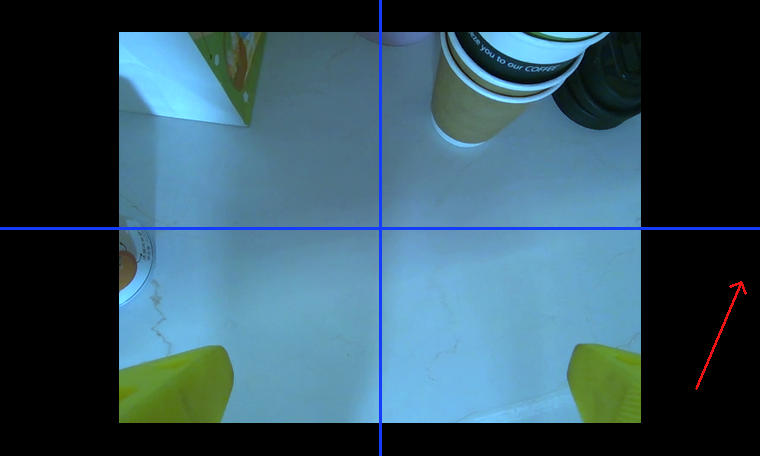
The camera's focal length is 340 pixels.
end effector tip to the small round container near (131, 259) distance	22.0 cm
